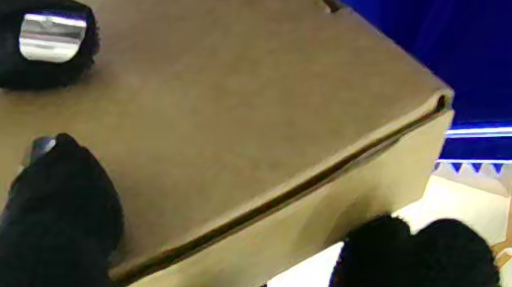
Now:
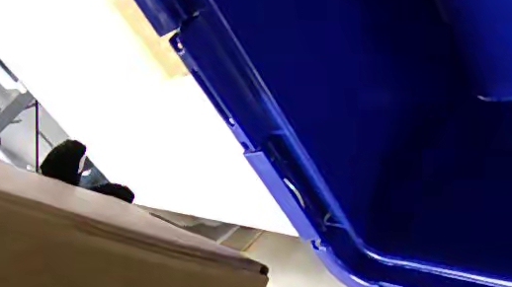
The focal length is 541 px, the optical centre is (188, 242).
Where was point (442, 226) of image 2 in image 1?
[465, 83]
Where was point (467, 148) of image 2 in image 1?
out of view
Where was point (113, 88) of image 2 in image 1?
hidden
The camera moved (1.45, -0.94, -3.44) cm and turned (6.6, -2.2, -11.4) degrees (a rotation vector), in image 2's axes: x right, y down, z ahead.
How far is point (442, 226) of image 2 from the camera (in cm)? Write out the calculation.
Same point in image 1: (465, 83)
Lens distortion: small
Corrected for the turn = (465, 83) rotated by (-6.6, 2.2, 11.4) degrees = (506, 205)
Shift in x = 506 − 442 = 64 px
Pixels from centre = 506 − 188 = 318 px
Depth = (focal length × move right − pixels from centre × move ahead) ÷ shift = (541 × 1.45 − 318 × (-3.44)) ÷ 64 = (784.45 − (-1093.92)) ÷ 64 = 1878.37 ÷ 64 = 29.3 cm
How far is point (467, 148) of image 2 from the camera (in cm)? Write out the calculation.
Same point in image 1: out of view, so can't triangulate
Depth by eye ≈ 32.0 cm
